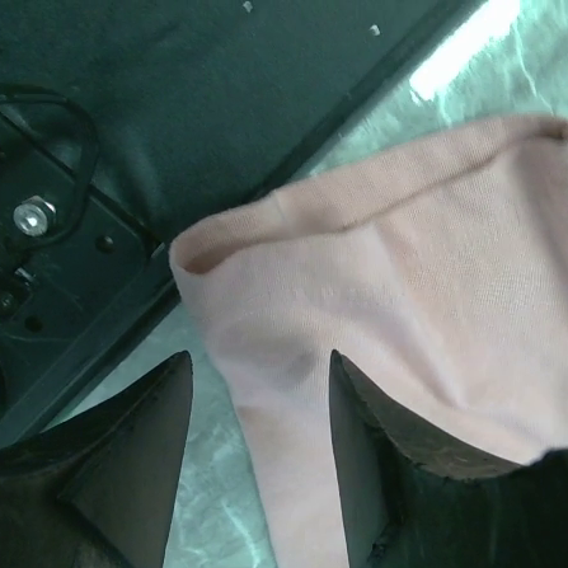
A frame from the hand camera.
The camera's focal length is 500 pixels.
Question: Facing the same way as the lens, would the fabric at (459, 261) be off to your left or right?
Answer: right

Question: In a right-to-left scan of the image, is the fabric at (459, 261) met before or after the midpoint?
Answer: before

